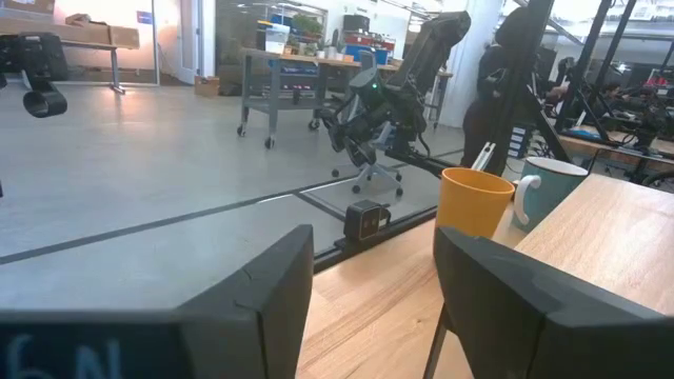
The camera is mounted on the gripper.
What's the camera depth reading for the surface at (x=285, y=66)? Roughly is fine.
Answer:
3572 mm
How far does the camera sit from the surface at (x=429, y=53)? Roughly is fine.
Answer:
831 mm
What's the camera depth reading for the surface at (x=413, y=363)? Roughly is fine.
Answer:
295 mm
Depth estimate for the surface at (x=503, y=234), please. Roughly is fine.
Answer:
571 mm
